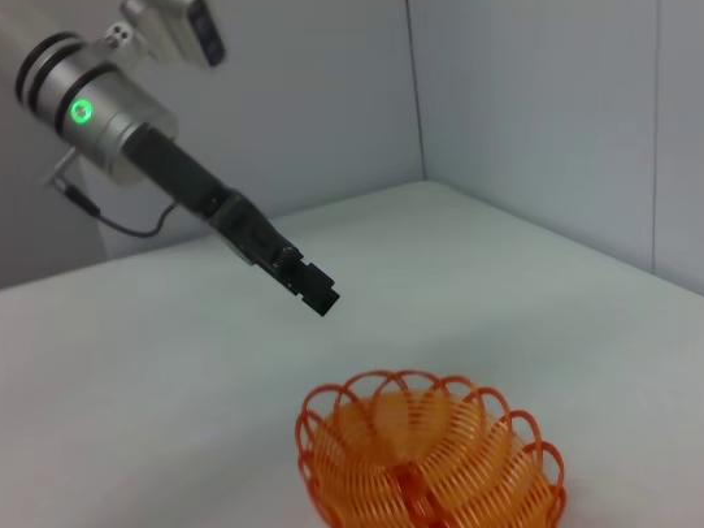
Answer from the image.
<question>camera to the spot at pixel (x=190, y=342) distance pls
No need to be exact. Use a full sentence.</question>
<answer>The distance between the camera and the spot at pixel (x=190, y=342) comes out to 26 inches.</answer>
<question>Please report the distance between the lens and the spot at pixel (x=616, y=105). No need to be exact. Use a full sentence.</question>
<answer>Looking through the camera, the spot at pixel (x=616, y=105) is about 25 inches away.</answer>
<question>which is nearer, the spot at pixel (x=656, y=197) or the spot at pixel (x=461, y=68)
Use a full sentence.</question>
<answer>Looking at the spot at pixel (x=656, y=197) and the spot at pixel (x=461, y=68), what sits nearer the lens is the spot at pixel (x=656, y=197).</answer>
